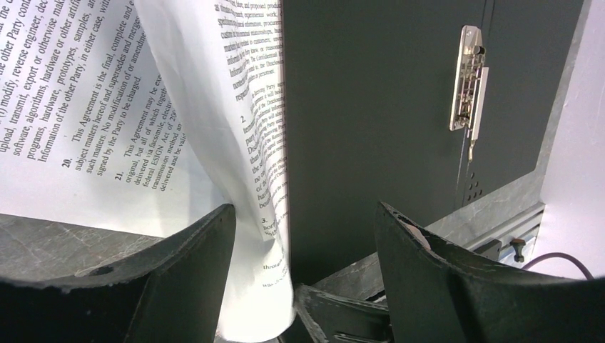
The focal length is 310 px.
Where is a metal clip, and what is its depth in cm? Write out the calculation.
Location: (471, 71)
Edge pixels: (454, 91), (483, 95)
Size in pixels = √((483 - 454)² + (95 - 91)²) = 29 px
Actual size ≈ 2.7 cm
Distance from the camera = focal length · actual size / size in pixels = 310 · 2.7 / 29 = 28.9 cm
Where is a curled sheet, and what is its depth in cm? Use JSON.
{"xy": [212, 38], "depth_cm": 11.6}
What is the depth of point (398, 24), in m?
0.234
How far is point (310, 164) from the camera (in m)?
0.217
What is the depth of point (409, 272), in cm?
9.7
